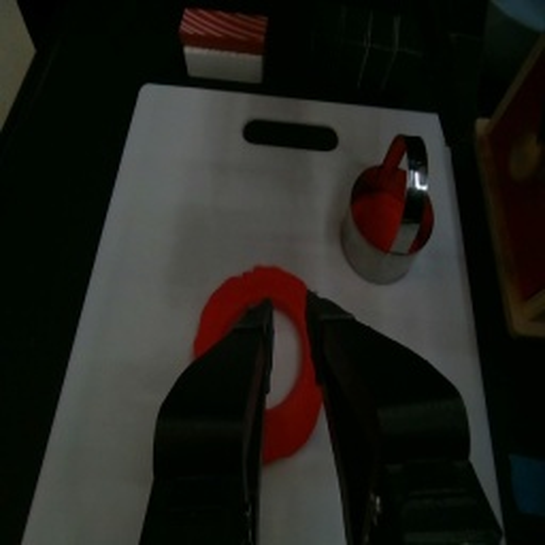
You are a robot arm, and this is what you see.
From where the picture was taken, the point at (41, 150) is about 0.27 metres away.
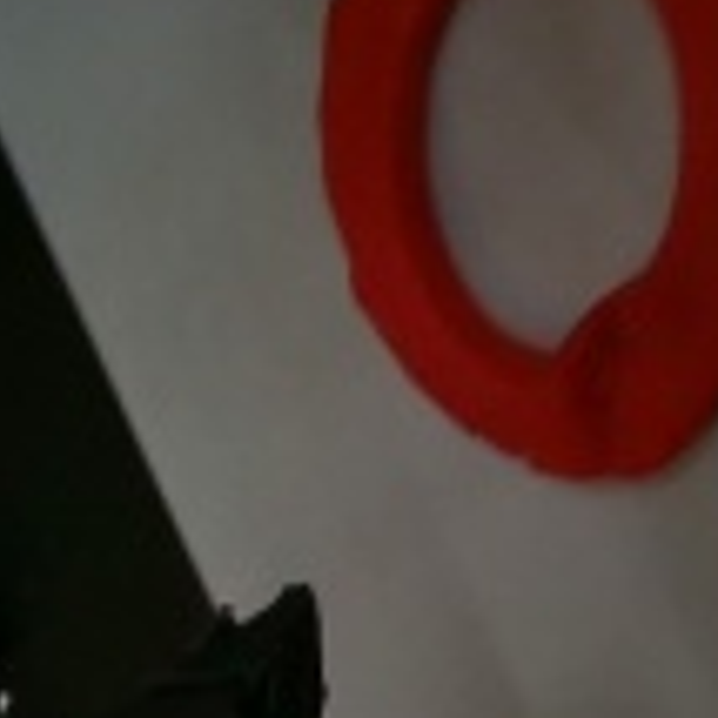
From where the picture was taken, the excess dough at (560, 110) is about 0.19 metres away.
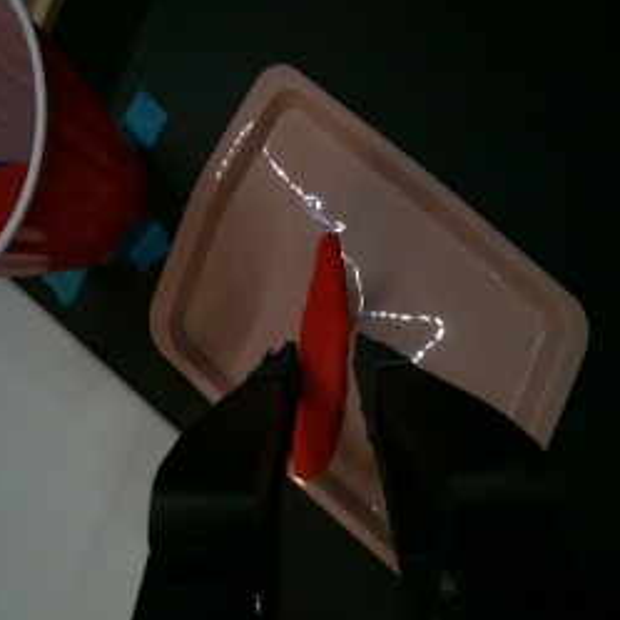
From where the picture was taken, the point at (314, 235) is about 0.22 metres away.
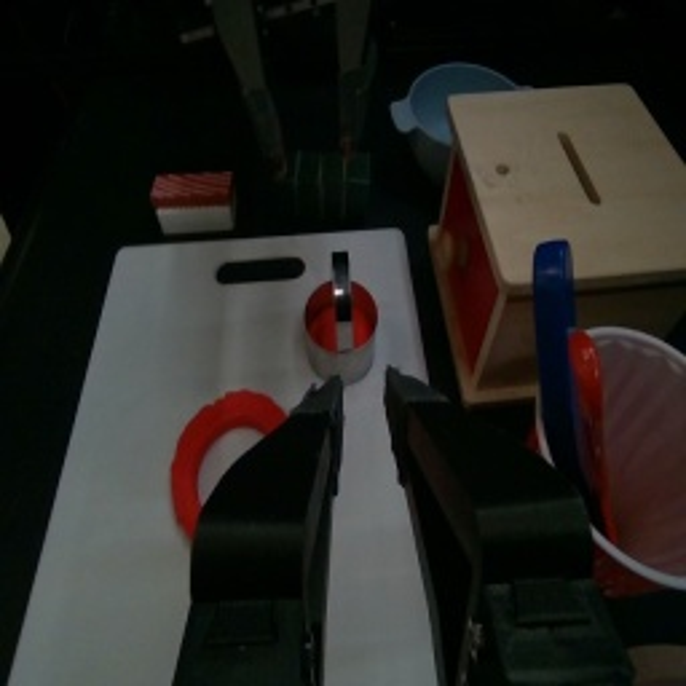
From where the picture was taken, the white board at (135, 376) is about 0.33 metres away.
